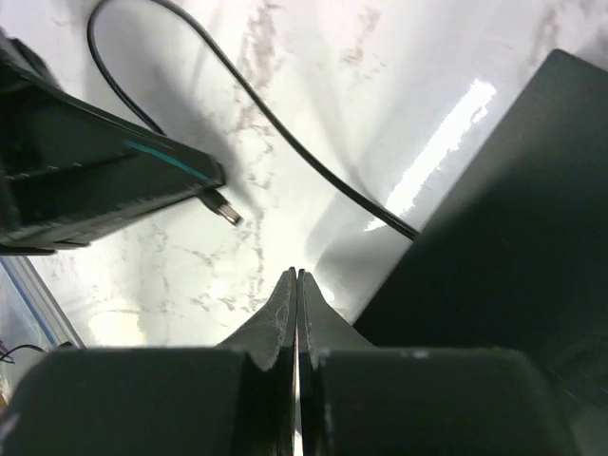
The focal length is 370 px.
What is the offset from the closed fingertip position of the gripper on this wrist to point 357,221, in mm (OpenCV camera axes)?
(23, -23, -8)

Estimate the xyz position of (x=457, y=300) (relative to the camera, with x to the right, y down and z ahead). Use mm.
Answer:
(49, 22, 116)

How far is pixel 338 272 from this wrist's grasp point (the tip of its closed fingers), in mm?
18

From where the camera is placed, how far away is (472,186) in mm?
107

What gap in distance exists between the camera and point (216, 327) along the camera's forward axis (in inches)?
8.72

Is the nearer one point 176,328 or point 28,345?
point 176,328

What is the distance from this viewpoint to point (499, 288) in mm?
106

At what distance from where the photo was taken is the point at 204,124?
178 mm

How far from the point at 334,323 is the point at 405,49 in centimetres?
8.5

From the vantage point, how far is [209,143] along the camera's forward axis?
0.590ft

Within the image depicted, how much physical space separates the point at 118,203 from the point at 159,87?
0.071 m

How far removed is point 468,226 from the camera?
0.109 meters

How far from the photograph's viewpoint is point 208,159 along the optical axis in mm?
164

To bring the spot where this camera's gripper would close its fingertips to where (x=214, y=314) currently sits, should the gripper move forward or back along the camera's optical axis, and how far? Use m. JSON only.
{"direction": "forward", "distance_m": 0.070}

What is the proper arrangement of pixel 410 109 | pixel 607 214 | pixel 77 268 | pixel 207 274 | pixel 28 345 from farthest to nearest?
pixel 28 345, pixel 77 268, pixel 207 274, pixel 410 109, pixel 607 214

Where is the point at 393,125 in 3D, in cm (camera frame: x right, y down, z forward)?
(3.0, -3.4, 12.3)

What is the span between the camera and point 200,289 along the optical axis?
21.9cm

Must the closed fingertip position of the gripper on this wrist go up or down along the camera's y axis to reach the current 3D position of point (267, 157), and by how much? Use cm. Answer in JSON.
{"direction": "up", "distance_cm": 5.2}

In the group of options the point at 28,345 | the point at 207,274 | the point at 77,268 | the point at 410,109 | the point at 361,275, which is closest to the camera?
the point at 410,109

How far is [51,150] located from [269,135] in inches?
3.66

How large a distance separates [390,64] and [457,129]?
0.098 ft

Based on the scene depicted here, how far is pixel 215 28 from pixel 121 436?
6.52 inches

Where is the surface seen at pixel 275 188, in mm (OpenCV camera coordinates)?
(-11, -17, 162)

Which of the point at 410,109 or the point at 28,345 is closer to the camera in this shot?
the point at 410,109

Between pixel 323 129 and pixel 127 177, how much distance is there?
0.286 feet

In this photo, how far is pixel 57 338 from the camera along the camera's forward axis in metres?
0.429
